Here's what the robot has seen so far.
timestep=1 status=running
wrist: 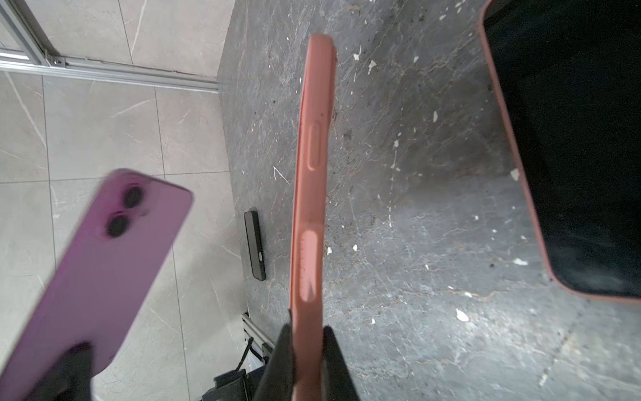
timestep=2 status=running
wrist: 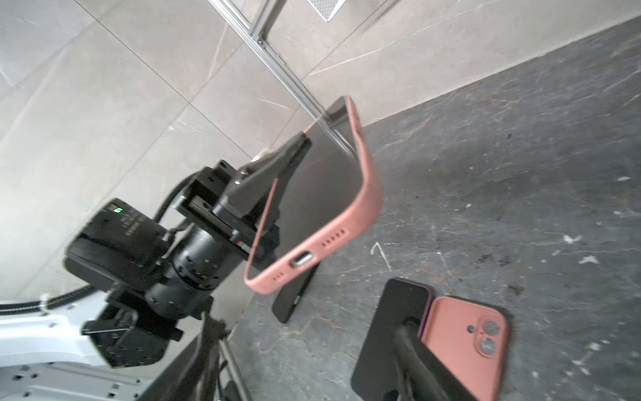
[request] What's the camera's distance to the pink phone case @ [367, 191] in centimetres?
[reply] 8.3
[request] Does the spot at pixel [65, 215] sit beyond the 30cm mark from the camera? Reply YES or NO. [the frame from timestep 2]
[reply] YES.
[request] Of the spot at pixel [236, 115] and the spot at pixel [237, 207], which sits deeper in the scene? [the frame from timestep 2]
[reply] spot at pixel [236, 115]
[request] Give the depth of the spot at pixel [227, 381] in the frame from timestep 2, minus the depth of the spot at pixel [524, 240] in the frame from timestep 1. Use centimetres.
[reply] 35.8
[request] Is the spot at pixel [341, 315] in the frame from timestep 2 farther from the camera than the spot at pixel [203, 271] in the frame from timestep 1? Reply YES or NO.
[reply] NO.
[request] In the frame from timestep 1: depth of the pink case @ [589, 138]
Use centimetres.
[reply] 11.5
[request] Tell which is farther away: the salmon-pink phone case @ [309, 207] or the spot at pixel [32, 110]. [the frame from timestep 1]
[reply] spot at pixel [32, 110]
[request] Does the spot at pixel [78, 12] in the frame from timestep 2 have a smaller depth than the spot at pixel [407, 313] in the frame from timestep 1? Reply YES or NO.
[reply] NO.
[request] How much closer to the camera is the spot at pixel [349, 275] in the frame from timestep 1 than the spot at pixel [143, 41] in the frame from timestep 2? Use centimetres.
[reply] 32.2
